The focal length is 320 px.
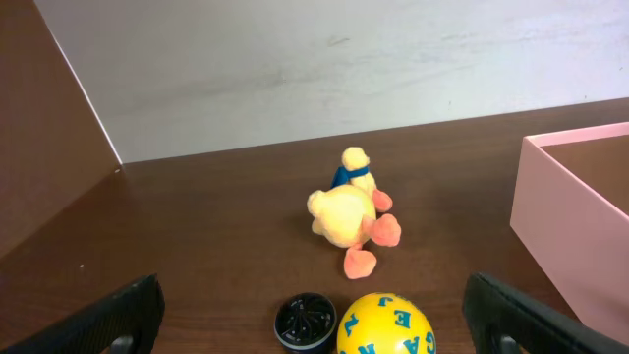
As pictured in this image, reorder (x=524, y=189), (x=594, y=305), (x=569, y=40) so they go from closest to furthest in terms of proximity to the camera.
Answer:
(x=594, y=305)
(x=524, y=189)
(x=569, y=40)

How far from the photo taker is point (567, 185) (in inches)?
9.25

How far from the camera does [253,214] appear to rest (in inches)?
17.58

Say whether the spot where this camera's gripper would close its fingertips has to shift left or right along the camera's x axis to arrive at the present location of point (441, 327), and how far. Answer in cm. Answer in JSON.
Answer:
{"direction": "right", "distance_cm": 10.2}

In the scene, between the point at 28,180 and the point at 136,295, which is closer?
the point at 136,295

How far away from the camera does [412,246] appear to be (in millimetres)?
338

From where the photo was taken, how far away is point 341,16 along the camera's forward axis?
0.529 meters

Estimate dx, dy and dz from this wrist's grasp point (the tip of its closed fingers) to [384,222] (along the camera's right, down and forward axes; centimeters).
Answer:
(6.6, 0.9, 20.6)

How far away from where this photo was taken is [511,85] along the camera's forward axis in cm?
55.3

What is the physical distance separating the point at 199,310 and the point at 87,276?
188mm

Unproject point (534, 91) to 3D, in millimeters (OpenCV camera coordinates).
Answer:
(383, -151, 555)

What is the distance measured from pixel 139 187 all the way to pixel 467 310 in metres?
0.631

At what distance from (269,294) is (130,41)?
54.8 cm

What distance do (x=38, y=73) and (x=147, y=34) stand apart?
20.7 cm

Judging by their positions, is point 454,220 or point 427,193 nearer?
point 454,220

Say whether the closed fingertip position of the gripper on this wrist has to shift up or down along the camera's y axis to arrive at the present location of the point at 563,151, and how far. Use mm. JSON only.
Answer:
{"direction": "up", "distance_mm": 57}

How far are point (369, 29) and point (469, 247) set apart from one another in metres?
0.390

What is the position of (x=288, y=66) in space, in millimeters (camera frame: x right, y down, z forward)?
(-50, -202, 580)

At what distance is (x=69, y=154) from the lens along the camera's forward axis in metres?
0.609

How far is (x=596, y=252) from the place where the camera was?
21.8cm

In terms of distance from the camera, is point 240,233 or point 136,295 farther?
point 240,233

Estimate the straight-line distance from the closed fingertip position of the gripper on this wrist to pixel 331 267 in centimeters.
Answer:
24.5

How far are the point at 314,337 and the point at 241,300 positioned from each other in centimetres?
10.5

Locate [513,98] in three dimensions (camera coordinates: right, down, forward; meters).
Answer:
(0.353, -0.141, 0.565)

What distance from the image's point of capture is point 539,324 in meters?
0.065

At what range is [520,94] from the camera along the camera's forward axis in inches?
22.04

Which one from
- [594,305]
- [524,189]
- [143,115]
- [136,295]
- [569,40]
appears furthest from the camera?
[143,115]
